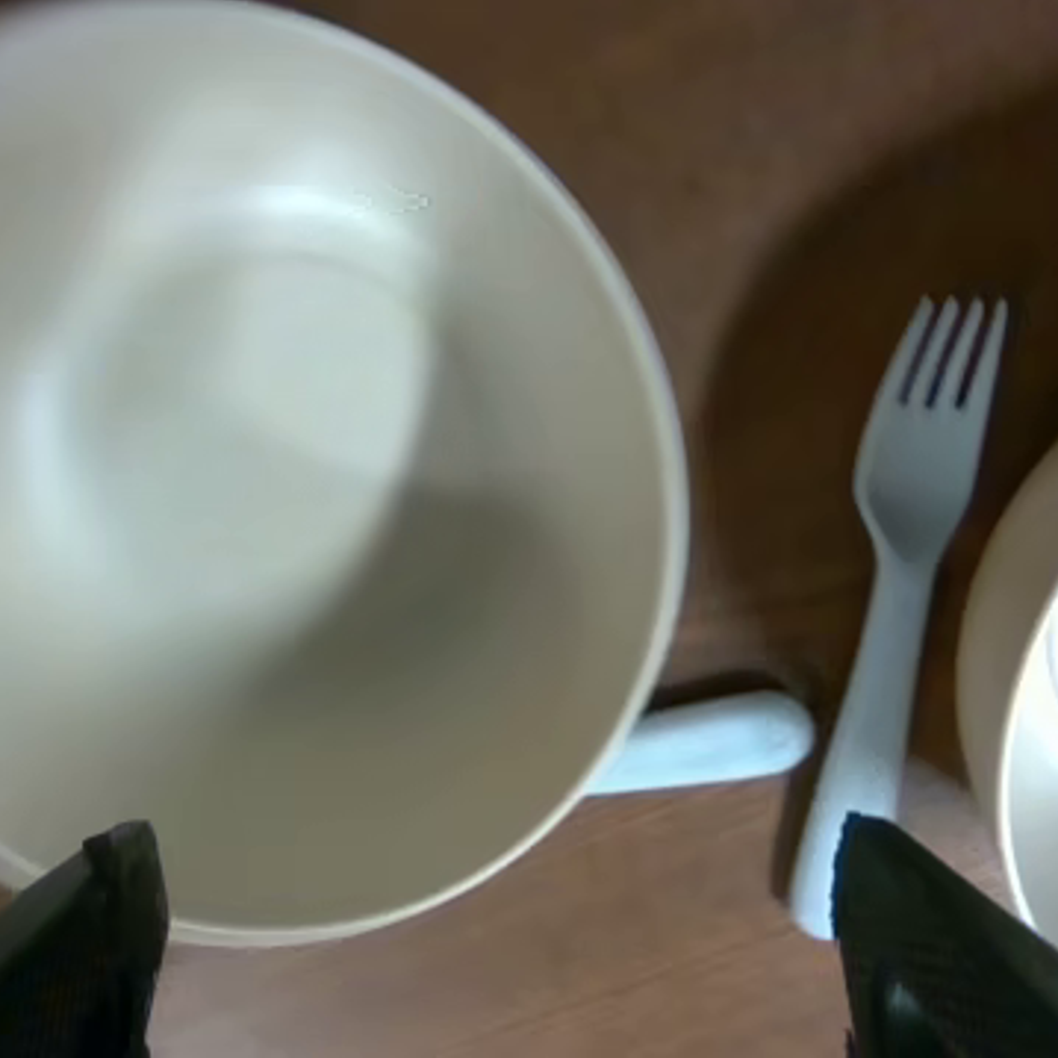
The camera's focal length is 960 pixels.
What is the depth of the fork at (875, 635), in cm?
24.1
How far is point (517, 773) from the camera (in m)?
0.199
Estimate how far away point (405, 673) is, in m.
0.244
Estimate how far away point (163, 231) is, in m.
0.219
